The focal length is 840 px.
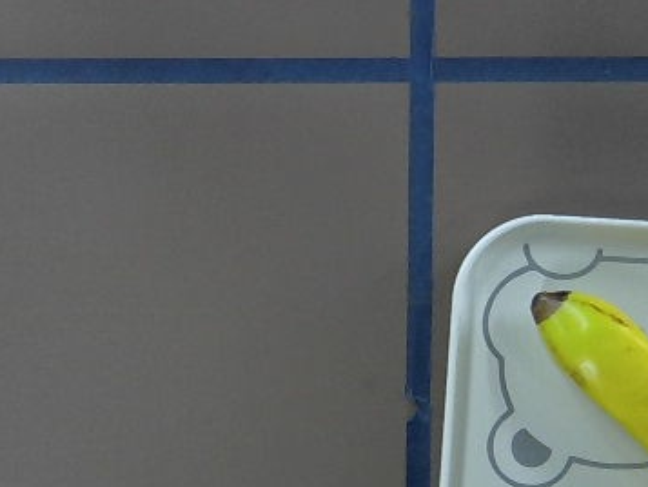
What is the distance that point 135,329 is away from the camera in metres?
0.34

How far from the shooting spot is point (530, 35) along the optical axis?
34.5 centimetres

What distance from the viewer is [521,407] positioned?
342mm

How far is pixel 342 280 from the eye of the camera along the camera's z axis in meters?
0.34

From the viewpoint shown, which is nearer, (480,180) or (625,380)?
(625,380)

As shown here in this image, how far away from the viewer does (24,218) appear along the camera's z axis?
1.109 feet

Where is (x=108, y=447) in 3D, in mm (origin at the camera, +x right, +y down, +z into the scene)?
(-88, 83, 338)

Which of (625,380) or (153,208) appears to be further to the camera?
(153,208)

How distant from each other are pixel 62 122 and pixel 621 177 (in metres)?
0.23

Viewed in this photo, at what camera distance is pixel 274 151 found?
13.45 inches

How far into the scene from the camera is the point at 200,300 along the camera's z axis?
13.38 inches

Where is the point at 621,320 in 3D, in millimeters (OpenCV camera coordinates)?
(110, 29, 318)

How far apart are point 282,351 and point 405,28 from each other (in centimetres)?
13.9

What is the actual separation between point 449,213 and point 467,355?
2.26 inches

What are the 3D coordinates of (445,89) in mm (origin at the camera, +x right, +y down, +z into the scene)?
(49, -61, 344)

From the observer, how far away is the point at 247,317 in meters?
0.34

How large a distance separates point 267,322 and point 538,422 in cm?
11.6

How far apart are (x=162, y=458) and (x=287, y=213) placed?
0.368 ft

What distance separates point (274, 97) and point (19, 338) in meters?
0.14

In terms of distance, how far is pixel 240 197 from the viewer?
1.118 feet

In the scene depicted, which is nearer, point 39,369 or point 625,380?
point 625,380
